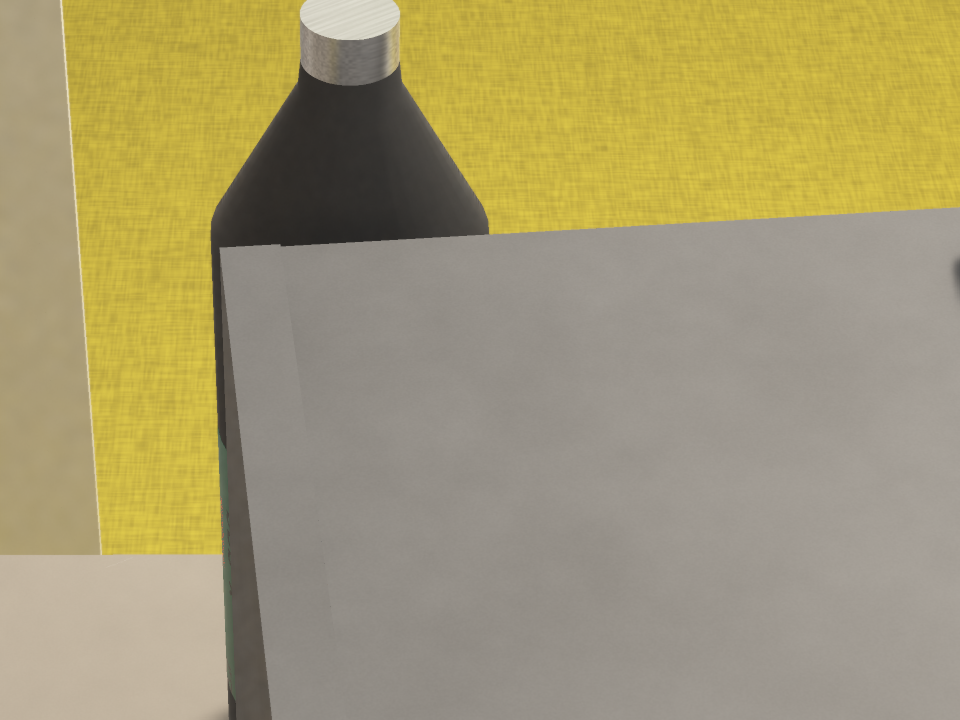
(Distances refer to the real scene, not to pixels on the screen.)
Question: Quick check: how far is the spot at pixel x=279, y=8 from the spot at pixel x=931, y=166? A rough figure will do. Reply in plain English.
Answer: roughly 73 cm

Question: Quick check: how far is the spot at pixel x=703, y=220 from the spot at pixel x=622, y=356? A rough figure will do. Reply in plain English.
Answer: roughly 204 cm

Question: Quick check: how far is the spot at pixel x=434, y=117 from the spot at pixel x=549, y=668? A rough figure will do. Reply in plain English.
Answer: roughly 228 cm

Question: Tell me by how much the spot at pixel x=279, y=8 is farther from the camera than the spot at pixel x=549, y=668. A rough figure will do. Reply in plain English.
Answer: Roughly 241 cm.

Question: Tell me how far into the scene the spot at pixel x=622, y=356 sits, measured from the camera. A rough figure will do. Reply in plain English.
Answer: That's 81 cm.

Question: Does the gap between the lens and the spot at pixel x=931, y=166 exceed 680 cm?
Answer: no

